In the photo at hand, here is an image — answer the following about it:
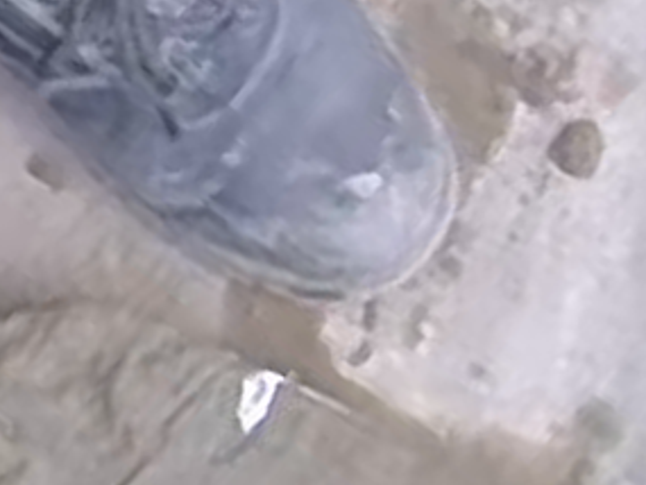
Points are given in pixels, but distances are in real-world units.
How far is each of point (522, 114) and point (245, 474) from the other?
0.175 meters

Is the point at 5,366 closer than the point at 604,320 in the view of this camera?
Yes

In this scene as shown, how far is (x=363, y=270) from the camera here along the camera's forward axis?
1.992 ft

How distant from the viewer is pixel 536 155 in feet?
2.204

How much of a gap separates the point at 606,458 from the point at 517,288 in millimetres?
67

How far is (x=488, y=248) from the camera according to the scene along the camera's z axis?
2.193 ft

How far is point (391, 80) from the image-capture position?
61.6 centimetres

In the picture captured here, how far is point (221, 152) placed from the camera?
1.953 ft

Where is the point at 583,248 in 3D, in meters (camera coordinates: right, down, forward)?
(0.093, 0.002, 0.671)

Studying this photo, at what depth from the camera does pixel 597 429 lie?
660 millimetres

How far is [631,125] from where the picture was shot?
67.8 centimetres

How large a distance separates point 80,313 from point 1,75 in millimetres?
114

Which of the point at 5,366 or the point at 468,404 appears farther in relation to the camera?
the point at 468,404

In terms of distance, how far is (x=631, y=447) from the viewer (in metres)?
0.658

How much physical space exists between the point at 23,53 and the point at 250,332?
0.452 feet

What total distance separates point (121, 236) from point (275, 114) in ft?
0.280

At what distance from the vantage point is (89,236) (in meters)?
0.646

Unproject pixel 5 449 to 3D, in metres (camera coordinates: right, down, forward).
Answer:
(-0.102, 0.067, 0.577)

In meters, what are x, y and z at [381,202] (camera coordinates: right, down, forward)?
(0.019, -0.013, 0.597)

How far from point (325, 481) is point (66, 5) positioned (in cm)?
17.8

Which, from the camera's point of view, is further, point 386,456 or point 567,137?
point 567,137
